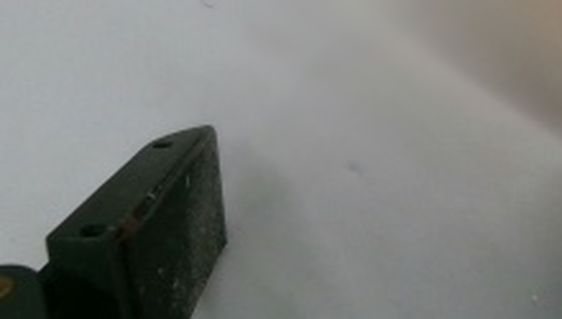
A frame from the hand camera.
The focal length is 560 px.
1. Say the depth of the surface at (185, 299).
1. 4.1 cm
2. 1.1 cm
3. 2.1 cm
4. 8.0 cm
4
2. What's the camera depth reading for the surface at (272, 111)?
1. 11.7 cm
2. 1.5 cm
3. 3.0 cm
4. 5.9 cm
1
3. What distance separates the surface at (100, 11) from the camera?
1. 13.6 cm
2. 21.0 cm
1
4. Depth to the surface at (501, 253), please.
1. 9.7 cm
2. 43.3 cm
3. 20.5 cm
1
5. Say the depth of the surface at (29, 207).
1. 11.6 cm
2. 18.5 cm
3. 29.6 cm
1
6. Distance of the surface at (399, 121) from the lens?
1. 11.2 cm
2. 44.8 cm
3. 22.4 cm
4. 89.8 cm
1
